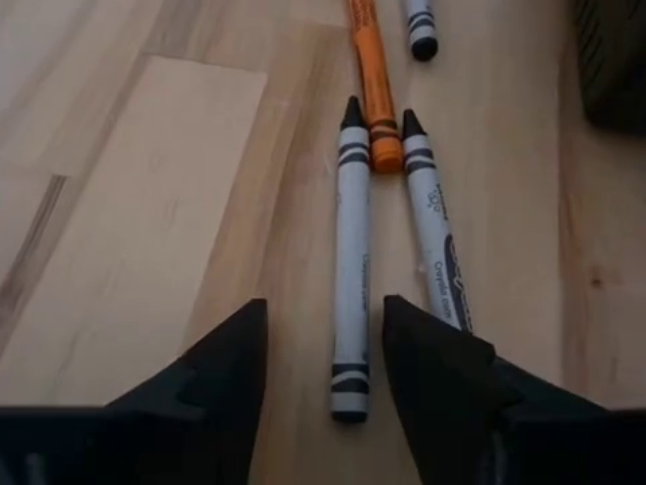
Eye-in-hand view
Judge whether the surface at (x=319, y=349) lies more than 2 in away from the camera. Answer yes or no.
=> Yes.
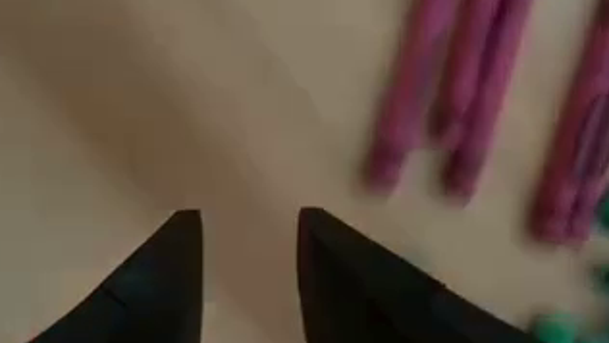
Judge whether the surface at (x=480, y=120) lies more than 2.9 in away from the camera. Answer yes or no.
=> Yes.
